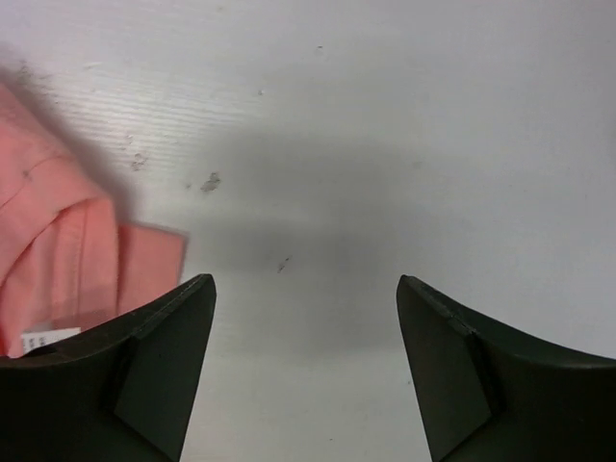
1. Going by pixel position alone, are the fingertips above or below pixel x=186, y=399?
above
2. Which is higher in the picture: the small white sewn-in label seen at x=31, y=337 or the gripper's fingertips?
the gripper's fingertips
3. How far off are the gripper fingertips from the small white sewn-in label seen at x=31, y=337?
4.6 in
